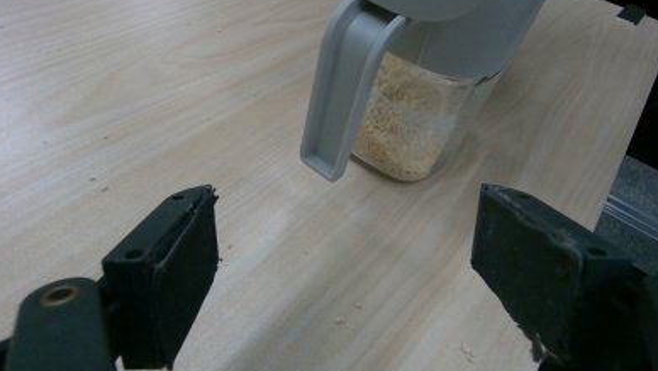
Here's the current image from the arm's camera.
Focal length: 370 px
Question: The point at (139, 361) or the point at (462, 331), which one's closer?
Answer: point at (139, 361)

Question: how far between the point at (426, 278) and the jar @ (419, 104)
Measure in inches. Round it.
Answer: 3

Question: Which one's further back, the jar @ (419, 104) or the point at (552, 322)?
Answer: jar @ (419, 104)

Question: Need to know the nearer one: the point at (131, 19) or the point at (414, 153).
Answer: point at (414, 153)

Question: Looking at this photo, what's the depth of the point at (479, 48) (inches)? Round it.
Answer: 5

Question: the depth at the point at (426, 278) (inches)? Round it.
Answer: 7

